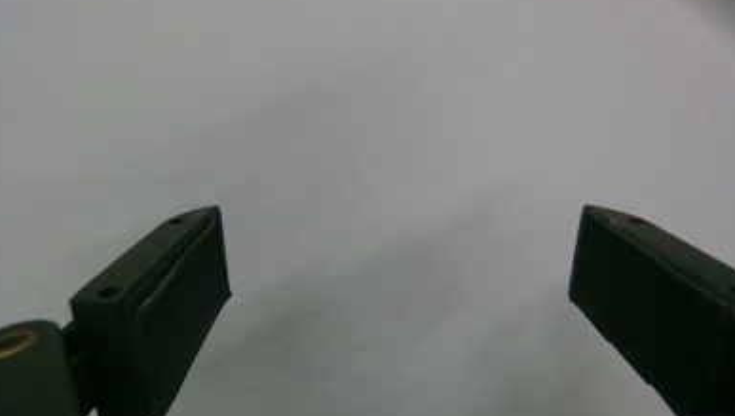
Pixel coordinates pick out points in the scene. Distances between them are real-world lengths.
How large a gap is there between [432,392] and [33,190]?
0.15 m

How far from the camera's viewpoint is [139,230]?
5.49 inches

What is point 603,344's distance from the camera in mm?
134

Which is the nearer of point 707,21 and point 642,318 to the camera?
point 642,318

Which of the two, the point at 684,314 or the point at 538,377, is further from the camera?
the point at 538,377

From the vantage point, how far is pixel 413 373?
12.6 cm

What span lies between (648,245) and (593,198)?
8.8cm

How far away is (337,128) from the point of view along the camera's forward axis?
16.2 cm

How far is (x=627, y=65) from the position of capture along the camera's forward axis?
0.616ft

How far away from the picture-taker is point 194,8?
185mm

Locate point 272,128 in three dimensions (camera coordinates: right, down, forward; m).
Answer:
(-0.037, -0.031, 0.160)

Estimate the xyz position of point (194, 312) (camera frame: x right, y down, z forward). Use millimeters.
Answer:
(-33, 20, 78)

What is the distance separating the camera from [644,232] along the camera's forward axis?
81 millimetres

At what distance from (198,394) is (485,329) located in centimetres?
8.9

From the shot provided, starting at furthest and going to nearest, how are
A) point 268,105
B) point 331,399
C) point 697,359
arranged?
point 268,105, point 331,399, point 697,359

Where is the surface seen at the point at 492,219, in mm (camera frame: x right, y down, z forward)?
(45, 4, 150)

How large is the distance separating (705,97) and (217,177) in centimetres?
21.0

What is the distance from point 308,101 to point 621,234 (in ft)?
0.40

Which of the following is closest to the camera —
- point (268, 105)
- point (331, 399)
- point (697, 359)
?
point (697, 359)

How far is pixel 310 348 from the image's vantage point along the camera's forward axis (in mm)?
127

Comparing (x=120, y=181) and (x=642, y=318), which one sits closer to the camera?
(x=642, y=318)

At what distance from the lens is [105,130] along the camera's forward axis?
0.15 meters

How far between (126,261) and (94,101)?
12.6cm
